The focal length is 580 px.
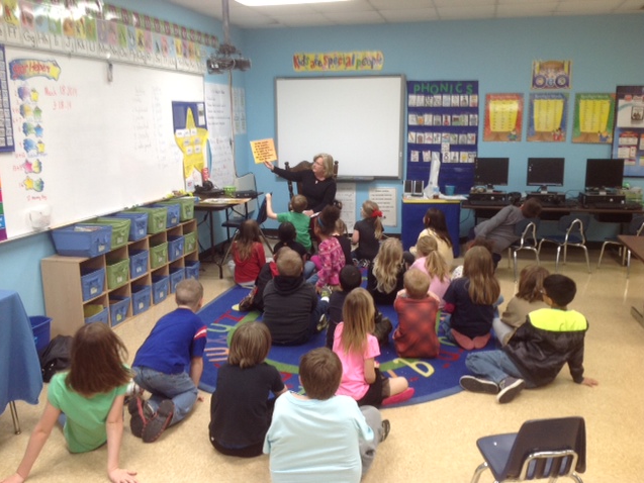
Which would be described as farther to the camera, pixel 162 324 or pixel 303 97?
pixel 303 97

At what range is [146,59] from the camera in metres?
5.38

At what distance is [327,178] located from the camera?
6465 mm

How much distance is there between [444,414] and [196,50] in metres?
4.84

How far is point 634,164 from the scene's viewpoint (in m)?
6.91

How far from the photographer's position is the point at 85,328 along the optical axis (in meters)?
2.56

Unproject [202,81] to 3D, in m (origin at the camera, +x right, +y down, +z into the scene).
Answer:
(-1.34, -1.80, 6.54)

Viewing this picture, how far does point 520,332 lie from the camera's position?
347 centimetres

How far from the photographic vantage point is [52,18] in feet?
13.5

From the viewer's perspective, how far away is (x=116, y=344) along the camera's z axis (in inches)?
103

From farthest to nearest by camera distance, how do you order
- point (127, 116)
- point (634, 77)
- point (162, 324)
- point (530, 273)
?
point (634, 77) > point (127, 116) > point (530, 273) > point (162, 324)

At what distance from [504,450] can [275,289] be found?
7.12 ft

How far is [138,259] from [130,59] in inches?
70.3

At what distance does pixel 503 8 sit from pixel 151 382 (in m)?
5.45

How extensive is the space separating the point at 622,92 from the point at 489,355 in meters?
4.77

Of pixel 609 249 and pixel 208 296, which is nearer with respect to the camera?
pixel 208 296

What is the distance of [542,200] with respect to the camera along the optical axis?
6.61 meters

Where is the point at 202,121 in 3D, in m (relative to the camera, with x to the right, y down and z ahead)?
(-1.35, -1.35, 6.56)

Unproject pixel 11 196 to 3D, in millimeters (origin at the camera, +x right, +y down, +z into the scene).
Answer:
(-2073, -301, 3881)

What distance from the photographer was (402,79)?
732 centimetres

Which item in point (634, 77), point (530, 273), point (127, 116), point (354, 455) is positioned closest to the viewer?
point (354, 455)

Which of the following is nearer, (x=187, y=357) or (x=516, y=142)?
(x=187, y=357)

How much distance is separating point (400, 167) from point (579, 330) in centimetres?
456
